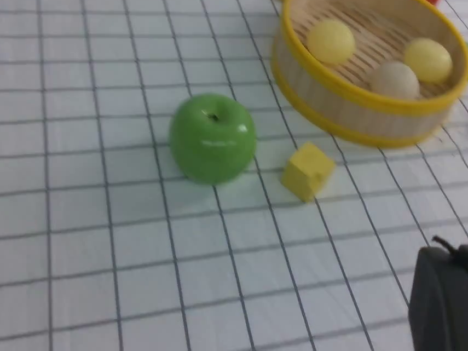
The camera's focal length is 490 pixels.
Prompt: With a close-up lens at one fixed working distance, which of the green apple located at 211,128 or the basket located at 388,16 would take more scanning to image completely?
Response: the basket

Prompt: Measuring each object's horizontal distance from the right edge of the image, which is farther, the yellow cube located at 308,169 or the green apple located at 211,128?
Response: the green apple

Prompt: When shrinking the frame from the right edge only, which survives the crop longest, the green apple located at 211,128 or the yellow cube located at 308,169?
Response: the green apple

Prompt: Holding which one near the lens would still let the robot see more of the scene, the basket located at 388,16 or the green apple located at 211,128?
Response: the green apple

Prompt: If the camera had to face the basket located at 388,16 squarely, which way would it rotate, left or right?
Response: right

